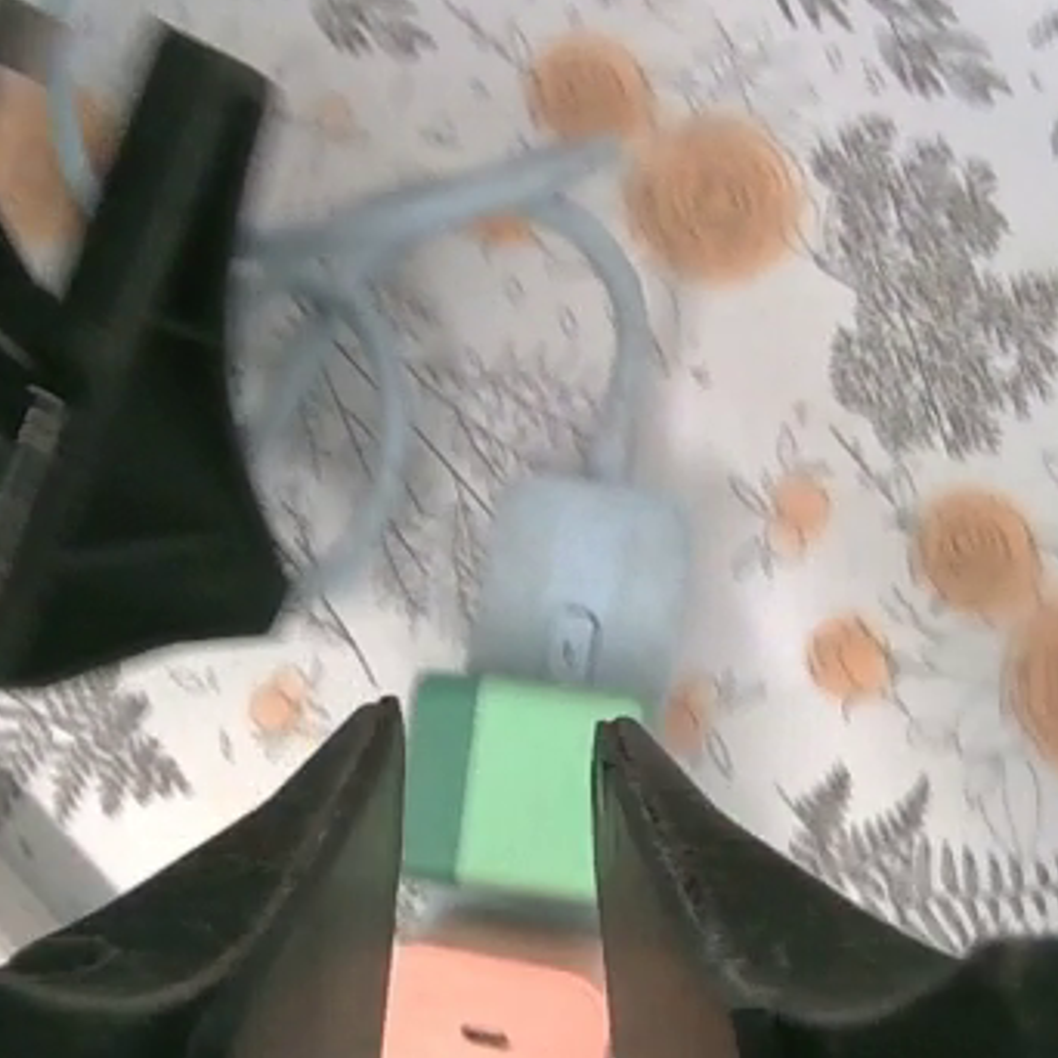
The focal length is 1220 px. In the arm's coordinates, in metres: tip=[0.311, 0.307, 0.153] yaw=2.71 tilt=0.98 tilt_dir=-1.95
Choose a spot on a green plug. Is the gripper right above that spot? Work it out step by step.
Green plug: at (505, 790)
Going straight down, the gripper lands at: (533, 733)
Error right in the picture ≈ -0.005 m
Error up in the picture ≈ -0.010 m
Picture right, in the arm's axes = (cos(yaw), sin(yaw)) = (cos(2.71), sin(2.71)) = (-0.908, 0.418)
Picture up, in the arm's axes = (-sin(yaw), cos(yaw)) = (-0.418, -0.908)
Move = error right × picture right + error up × picture up = -0.005 × (-0.908, 0.418) + (-0.010) × (-0.418, -0.908) = (0.009, 0.007) m
Target = tip + move = (0.311, 0.307) + (0.009, 0.007) = (0.320, 0.314) m
Distance to move = √(0.009² + 0.007²) = 0.011 m
Lined up (within 0.02 m)? 0.011 < 0.02, so yes
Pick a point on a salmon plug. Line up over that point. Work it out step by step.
Salmon plug: at (490, 1006)
Going straight down, the gripper lands at: (533, 733)
Error right in the picture ≈ -0.007 m
Error up in the picture ≈ -0.047 m
Picture right, in the arm's axes = (cos(yaw), sin(yaw)) = (cos(2.71), sin(2.71)) = (-0.908, 0.418)
Picture up, in the arm's axes = (-sin(yaw), cos(yaw)) = (-0.418, -0.908)
Move = error right × picture right + error up × picture up = -0.007 × (-0.908, 0.418) + (-0.047) × (-0.418, -0.908) = (0.026, 0.040) m
Target = tip + move = (0.311, 0.307) + (0.026, 0.040) = (0.337, 0.347) m
Distance to move = √(0.026² + 0.040²) = 0.048 m
Lined up before the move (within 0.02 m)? 0.048 ≥ 0.02, so no
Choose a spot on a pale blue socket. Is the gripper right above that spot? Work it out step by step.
Pale blue socket: at (583, 583)
Going straight down, the gripper lands at: (533, 733)
Error right in the picture ≈ 0.009 m
Error up in the picture ≈ 0.033 m
Picture right, in the arm's axes = (cos(yaw), sin(yaw)) = (cos(2.71), sin(2.71)) = (-0.908, 0.418)
Picture up, in the arm's axes = (-sin(yaw), cos(yaw)) = (-0.418, -0.908)
Move = error right × picture right + error up × picture up = 0.009 × (-0.908, 0.418) + 0.033 × (-0.418, -0.908) = (-0.022, -0.026) m
Target = tip + move = (0.311, 0.307) + (-0.022, -0.026) = (0.289, 0.281) m
Distance to move = √((-0.022)² + (-0.026)²) = 0.034 m
Lined up (within 0.02 m)? 0.034 ≥ 0.02, so no
